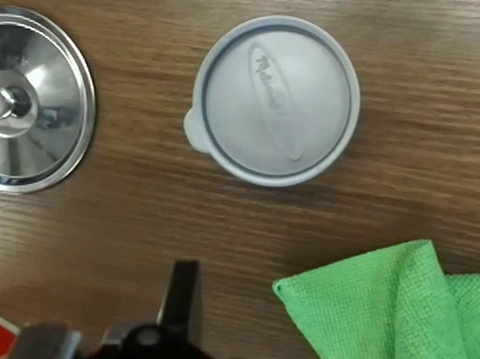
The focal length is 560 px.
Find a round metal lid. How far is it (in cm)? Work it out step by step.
Position in the image: (11, 88)
Edge pixels: (11, 7), (11, 192)
Apparent span = 192 - 7 = 185 px
Real span ≈ 10.2 cm
Distance from the camera = focal length * real span / apparent span = 560 * 10.2 / 185 = 30.9 cm
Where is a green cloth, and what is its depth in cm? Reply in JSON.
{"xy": [401, 325], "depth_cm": 27.9}
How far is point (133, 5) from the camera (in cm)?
29.4
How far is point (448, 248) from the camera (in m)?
0.29
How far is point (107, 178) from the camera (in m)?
0.32
